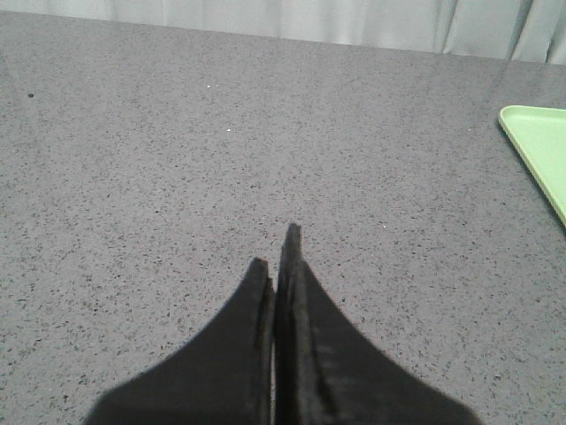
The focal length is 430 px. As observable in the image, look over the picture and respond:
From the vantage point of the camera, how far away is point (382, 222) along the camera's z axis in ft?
1.256

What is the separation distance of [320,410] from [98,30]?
0.713 metres

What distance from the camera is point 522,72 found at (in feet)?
2.160

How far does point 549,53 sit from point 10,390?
79.8cm

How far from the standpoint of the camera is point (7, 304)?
0.968 ft

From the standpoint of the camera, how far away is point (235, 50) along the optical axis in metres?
0.641

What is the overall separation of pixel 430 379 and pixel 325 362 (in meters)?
0.240

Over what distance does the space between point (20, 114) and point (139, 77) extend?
144mm

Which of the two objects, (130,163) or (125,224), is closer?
(125,224)

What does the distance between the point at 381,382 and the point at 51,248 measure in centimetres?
33.0

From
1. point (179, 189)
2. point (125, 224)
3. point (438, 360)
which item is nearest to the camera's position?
point (438, 360)

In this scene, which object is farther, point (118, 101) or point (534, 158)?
point (118, 101)

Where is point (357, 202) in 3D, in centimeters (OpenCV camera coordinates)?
(6.8, 0.9, 40.1)

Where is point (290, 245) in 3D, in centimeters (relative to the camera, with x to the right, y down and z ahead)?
(0.2, 1.5, 12.5)

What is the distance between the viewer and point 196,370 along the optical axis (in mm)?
67

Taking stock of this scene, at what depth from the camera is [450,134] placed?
506 mm

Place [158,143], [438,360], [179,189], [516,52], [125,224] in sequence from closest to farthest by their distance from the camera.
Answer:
[438,360] < [125,224] < [179,189] < [158,143] < [516,52]

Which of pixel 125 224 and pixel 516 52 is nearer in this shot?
pixel 125 224

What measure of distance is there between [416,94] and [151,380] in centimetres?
57.1

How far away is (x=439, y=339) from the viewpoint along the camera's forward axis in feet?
0.979

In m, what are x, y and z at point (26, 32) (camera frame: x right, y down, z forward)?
(-0.372, -0.231, 0.631)

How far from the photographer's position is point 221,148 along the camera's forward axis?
0.451 metres

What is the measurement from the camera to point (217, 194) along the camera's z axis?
1.297ft
